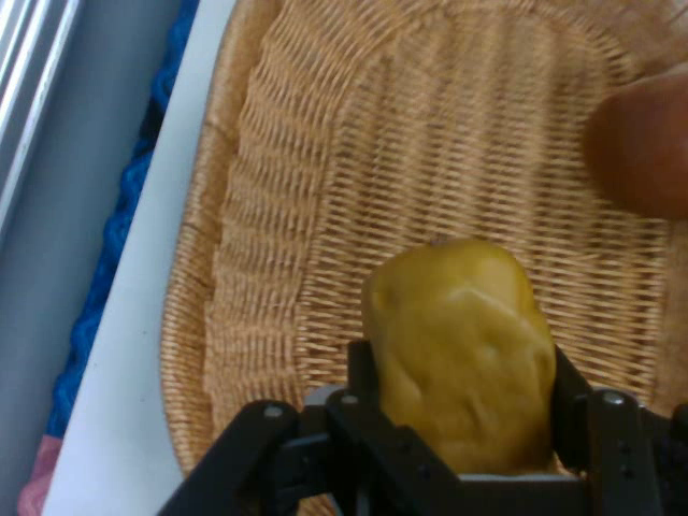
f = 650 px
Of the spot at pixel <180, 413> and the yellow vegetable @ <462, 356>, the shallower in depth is the yellow vegetable @ <462, 356>.
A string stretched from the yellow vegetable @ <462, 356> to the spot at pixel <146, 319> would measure 10 in.
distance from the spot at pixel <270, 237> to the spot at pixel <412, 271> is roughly 7 in
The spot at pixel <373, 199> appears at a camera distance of 14 in.
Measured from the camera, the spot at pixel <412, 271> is 6 in away.
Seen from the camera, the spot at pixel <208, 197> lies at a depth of 13 in.
